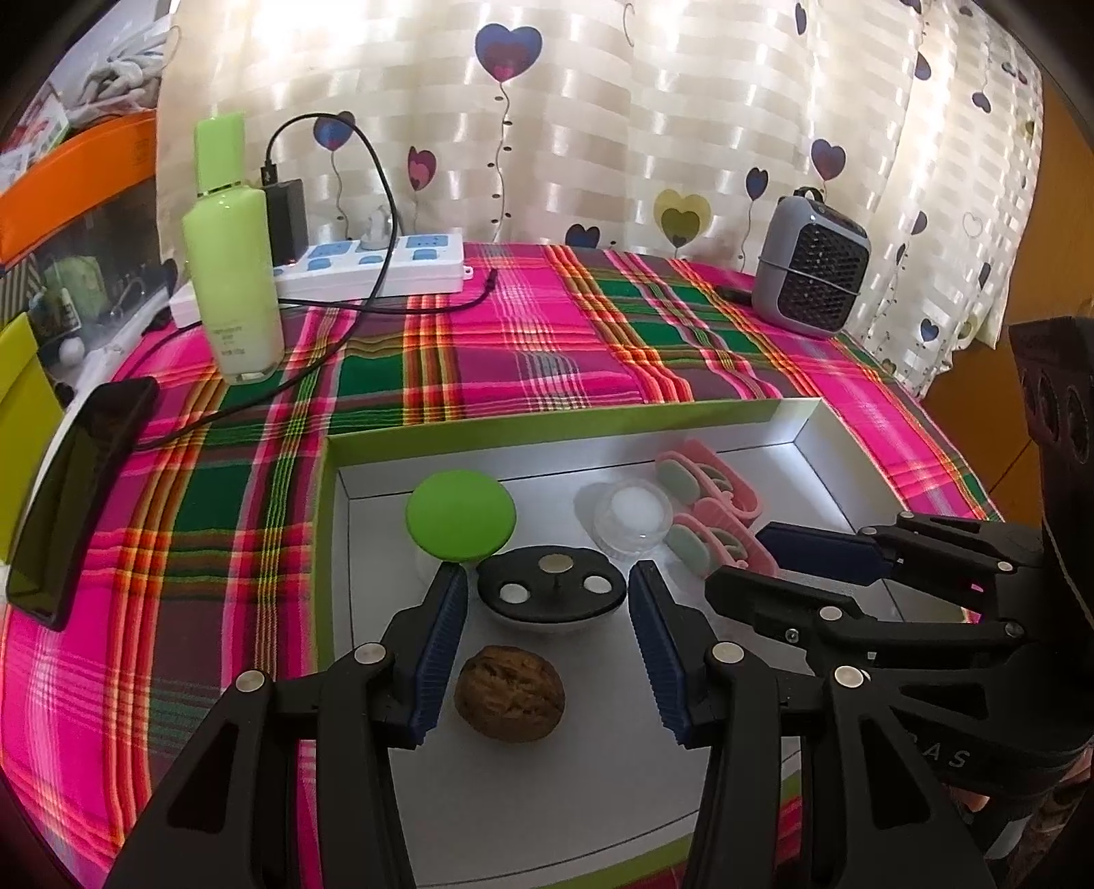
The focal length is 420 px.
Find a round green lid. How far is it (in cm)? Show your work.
Pixel: (461, 517)
Edge pixels: (405, 516), (515, 516)
Size in pixels = 515 − 405 = 110 px
Actual size ≈ 3.3 cm
Depth = focal length × actual size / size in pixels = 420 × 3.3 / 110 = 12.6 cm
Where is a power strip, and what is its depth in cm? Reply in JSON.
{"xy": [427, 263], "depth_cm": 26.8}
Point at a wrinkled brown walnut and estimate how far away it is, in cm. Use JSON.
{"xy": [511, 695], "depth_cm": 9.5}
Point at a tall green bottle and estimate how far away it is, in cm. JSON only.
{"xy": [225, 232], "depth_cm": 13.4}
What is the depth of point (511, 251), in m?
0.365
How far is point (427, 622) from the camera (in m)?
0.088
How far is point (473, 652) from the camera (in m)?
0.124
